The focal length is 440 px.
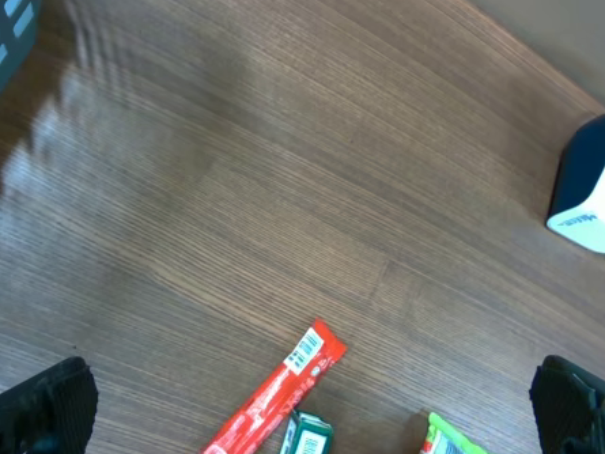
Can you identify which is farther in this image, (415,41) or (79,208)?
(415,41)

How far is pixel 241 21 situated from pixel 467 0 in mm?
239

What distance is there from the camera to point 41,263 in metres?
0.292

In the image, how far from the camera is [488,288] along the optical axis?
1.296 feet

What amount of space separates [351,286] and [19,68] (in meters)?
0.286

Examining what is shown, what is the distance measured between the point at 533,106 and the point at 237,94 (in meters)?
0.306

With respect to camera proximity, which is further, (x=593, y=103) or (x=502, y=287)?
(x=593, y=103)

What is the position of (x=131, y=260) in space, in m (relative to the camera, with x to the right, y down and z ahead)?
(-0.118, 0.023, 0.309)

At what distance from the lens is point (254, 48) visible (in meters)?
0.361

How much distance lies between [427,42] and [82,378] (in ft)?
1.372

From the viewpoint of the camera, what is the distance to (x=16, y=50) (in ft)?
0.905

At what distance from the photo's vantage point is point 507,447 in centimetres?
37.7

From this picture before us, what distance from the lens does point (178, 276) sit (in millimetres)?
317

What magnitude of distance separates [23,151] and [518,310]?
421 millimetres

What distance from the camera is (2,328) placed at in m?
0.280

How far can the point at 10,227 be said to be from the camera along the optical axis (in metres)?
0.290

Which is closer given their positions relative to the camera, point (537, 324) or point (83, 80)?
point (83, 80)

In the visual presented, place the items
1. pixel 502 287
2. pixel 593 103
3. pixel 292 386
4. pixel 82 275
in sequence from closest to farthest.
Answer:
pixel 82 275
pixel 292 386
pixel 502 287
pixel 593 103

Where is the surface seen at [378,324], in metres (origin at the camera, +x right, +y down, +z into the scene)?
(0.062, 0.079, 0.358)

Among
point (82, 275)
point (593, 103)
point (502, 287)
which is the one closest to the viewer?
point (82, 275)

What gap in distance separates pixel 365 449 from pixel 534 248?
246mm

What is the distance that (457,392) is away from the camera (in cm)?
37.0

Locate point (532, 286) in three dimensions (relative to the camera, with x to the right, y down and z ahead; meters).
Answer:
(0.218, 0.056, 0.411)
